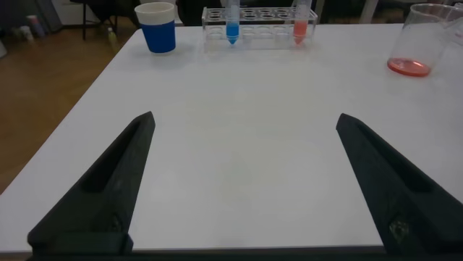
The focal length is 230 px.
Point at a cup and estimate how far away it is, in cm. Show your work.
Location: (155, 13)
Endpoints: (141, 28), (174, 27)
Span in the image = √((174 - 141)² + (28 - 27)²) = 33 px
True span ≈ 6.4 cm
Distance from the camera = focal length · true span / span in the image = 230 · 6.4 / 33 = 44.6 cm
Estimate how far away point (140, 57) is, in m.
0.497
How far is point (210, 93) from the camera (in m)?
0.395
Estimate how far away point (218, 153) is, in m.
0.297
